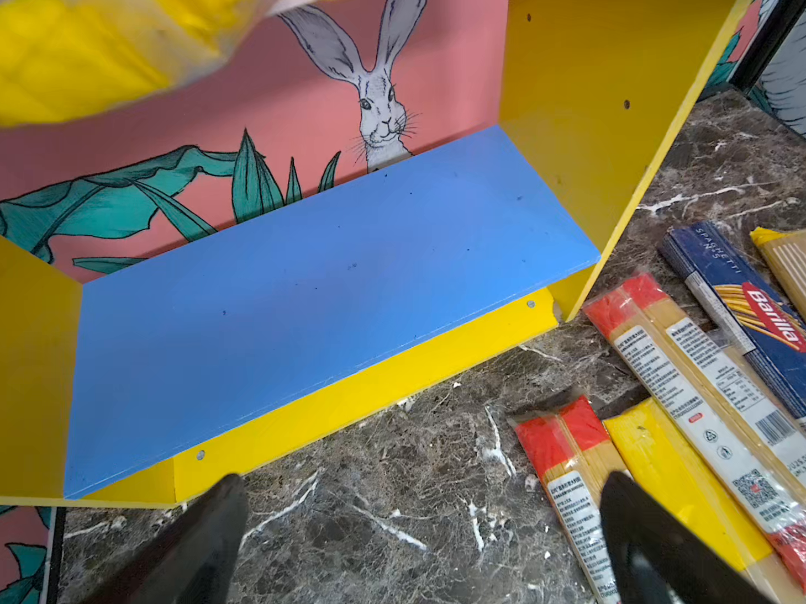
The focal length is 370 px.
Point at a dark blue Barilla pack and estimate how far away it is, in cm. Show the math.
Location: (782, 349)
Edge pixels: (751, 365), (802, 322)
Apparent size = √((802 − 751)² + (365 − 322)²) = 67 px
Actual size ≈ 7.2 cm
Distance = focal length × actual size / apparent size = 370 × 7.2 / 67 = 39.8 cm
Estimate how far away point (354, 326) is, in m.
0.339
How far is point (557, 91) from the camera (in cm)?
32.3
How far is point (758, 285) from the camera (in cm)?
42.9
